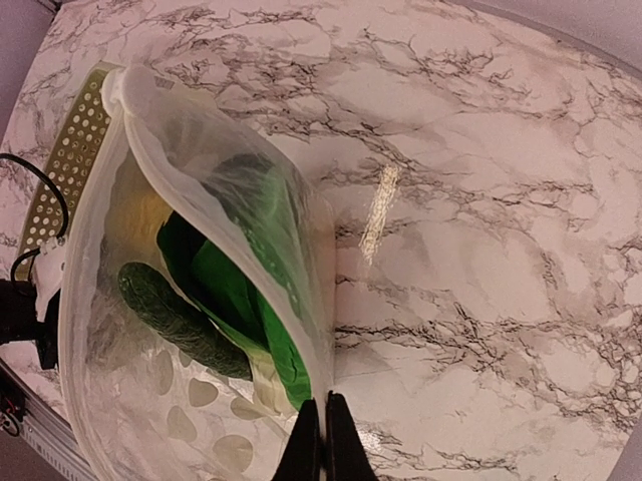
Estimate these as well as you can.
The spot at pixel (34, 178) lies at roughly 0.434 m from the camera.
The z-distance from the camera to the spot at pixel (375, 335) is 0.318 m.
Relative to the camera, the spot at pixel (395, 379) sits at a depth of 0.311 m.
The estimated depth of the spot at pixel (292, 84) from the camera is 0.351 m.
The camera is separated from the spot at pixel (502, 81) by 0.307 m.
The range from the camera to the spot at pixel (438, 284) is 0.310 m.
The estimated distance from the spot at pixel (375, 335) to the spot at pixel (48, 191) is 0.413 m.
